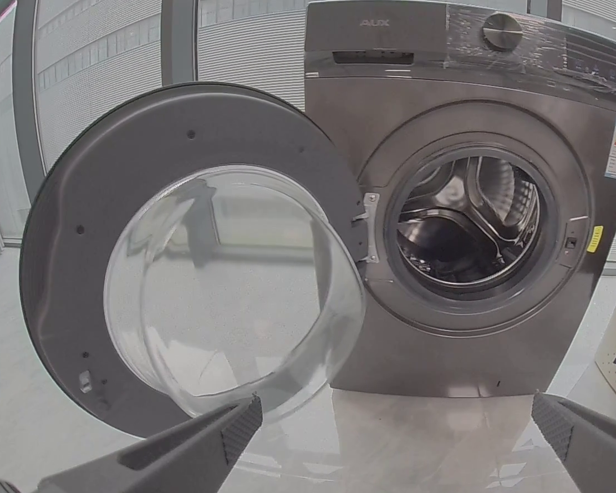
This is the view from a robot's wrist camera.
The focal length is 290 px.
Operator: How far away does the spot at pixel <187, 36> sit from the point where this was shot in centimeters?
Robot: The depth is 110.5 cm.
Operator: How far into the scene is the spot at pixel <464, 265>, counting from the camera in centimeters?
Robot: 63.3 cm from the camera.
Operator: Estimate how far from the lens the spot at pixel <320, 455> is. Answer in centimeters.
Robot: The depth is 56.2 cm.
Operator: Give me the range from the camera to the spot at pixel <398, 40>. Answer in centimeters.
Robot: 34.4 cm, roughly.
Operator: Could you estimate how far the spot at pixel <410, 317> is from the camera in centimeters?
Robot: It's roughly 54.6 cm from the lens.
Operator: Which sits in front relative to the camera, the spot at pixel <367, 268> or the spot at pixel <197, 60>?
Robot: The spot at pixel <367, 268> is nearer.
